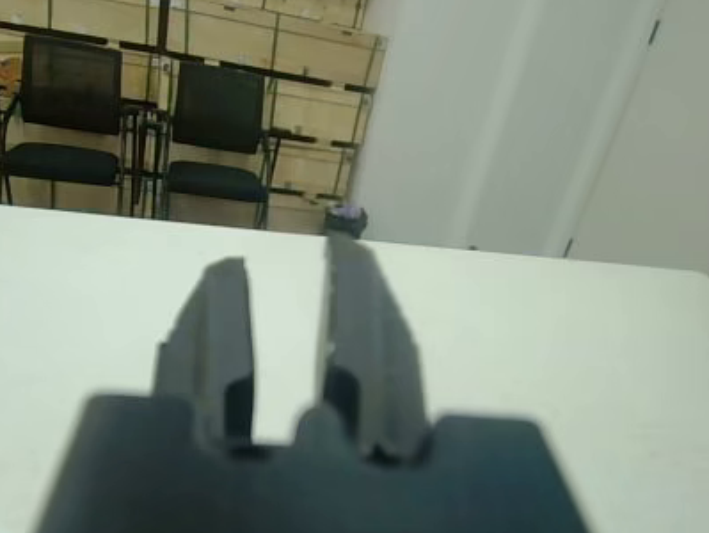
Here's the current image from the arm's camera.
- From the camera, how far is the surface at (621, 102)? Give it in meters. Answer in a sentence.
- Seen from the camera, the surface at (621, 102) lies at a depth of 2.70m.
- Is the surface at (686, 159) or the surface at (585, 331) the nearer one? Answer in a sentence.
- Depth-wise, of the surface at (686, 159) and the surface at (585, 331), the nearer is the surface at (585, 331).
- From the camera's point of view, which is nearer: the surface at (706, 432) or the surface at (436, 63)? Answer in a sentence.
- Between the surface at (706, 432) and the surface at (436, 63), the one that comes first in depth is the surface at (706, 432).
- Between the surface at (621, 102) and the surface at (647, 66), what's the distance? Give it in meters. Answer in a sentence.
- Measured point to point, the surface at (621, 102) and the surface at (647, 66) are 0.17m apart.
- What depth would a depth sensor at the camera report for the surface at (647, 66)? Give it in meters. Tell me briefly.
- The camera is separated from the surface at (647, 66) by 2.59m.
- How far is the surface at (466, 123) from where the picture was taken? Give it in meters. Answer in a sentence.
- Relative to the camera, the surface at (466, 123) sits at a depth of 2.65m.
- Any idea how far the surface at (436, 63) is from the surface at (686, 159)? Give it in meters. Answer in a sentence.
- The direct distance between the surface at (436, 63) and the surface at (686, 159) works out to 1.09m.
